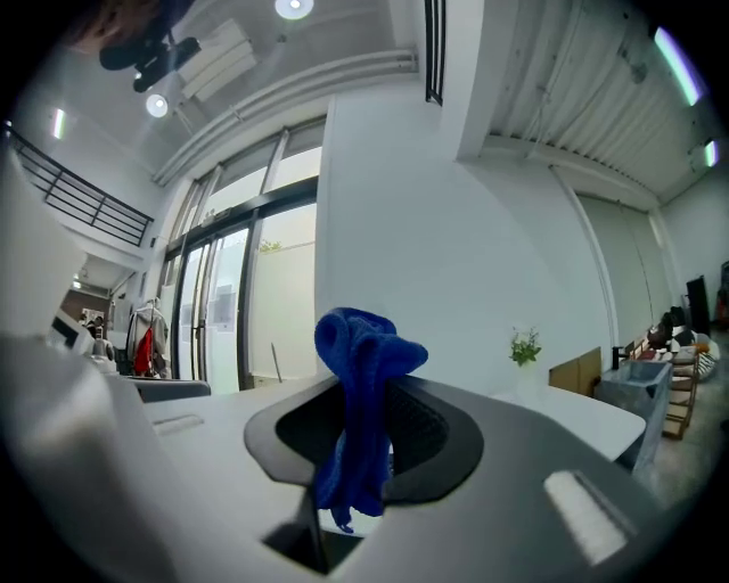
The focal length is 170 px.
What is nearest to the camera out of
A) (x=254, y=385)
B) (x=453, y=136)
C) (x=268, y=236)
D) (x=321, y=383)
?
(x=321, y=383)

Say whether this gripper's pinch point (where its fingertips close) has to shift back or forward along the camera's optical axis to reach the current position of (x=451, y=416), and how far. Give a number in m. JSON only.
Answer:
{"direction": "back", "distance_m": 0.055}

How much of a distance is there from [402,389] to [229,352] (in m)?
2.10

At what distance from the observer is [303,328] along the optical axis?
1396mm

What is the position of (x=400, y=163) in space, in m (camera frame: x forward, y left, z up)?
(1.228, -0.268, 1.008)

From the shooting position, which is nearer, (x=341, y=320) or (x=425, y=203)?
(x=341, y=320)

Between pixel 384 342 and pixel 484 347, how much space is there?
1035 millimetres

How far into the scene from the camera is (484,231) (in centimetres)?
99.1

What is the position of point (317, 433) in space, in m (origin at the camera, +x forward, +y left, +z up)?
(0.068, 0.025, -0.074)

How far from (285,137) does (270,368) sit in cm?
361.0

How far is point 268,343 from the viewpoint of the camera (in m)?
1.42

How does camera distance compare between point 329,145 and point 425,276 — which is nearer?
point 425,276

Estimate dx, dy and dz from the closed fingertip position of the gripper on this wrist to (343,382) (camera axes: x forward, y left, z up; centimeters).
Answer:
(-1.5, 0.7, -0.3)

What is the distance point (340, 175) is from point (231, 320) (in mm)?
1782

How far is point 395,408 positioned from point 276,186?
2617 millimetres

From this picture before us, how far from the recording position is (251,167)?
7.469 ft

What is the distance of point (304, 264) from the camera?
1.56m

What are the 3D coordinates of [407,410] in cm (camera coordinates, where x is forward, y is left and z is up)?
(7.2, -1.9, -6.1)

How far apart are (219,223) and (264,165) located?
1.20 meters

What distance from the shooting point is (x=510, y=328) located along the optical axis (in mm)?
825

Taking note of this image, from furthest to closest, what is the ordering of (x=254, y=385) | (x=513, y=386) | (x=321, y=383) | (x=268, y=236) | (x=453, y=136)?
(x=268, y=236), (x=254, y=385), (x=453, y=136), (x=513, y=386), (x=321, y=383)

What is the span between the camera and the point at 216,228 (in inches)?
74.40

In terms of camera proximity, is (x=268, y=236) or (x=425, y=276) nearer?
(x=425, y=276)

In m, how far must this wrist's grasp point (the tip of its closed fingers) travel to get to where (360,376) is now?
0.01

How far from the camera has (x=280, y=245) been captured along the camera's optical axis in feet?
5.54

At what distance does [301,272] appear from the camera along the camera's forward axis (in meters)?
1.54

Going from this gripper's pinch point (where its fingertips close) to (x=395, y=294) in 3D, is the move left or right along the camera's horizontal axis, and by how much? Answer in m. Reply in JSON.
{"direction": "right", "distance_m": 0.172}
